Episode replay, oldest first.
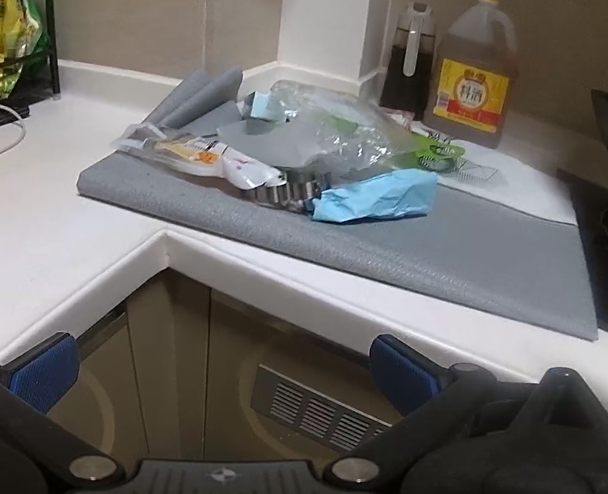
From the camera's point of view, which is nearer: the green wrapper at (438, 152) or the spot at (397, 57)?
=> the green wrapper at (438, 152)
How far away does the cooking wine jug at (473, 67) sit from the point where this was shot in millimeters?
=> 637 mm
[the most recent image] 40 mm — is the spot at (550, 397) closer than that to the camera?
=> no
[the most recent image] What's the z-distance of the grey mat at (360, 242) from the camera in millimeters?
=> 386 mm
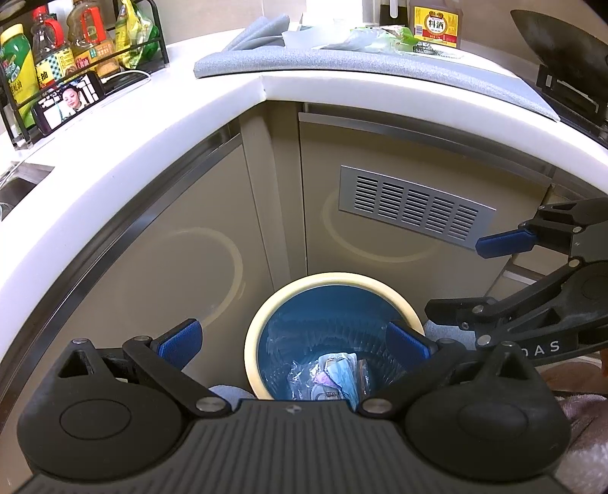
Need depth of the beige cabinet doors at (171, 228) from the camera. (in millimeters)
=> 270 mm
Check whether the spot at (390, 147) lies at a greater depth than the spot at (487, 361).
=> yes
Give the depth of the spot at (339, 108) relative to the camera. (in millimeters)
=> 320 mm
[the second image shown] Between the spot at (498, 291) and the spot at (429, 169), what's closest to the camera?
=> the spot at (429, 169)
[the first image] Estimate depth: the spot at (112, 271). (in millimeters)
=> 344 mm
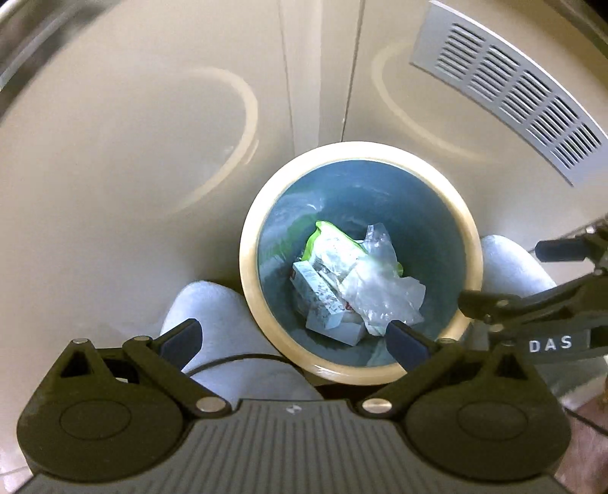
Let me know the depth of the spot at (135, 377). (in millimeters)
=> 81 mm
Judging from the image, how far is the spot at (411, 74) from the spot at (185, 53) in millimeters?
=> 222 mm
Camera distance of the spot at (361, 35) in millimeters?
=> 221 mm
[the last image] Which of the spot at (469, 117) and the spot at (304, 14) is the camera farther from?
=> the spot at (469, 117)
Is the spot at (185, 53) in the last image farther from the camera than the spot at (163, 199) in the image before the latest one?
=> no
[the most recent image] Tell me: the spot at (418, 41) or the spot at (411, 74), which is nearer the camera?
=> the spot at (418, 41)
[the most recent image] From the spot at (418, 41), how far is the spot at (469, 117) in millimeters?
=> 97 mm
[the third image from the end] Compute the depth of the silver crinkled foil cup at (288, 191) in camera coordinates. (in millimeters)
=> 413 mm
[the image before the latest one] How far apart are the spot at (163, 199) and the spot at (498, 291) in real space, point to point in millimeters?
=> 509 mm
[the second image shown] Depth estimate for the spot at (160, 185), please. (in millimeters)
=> 237 mm
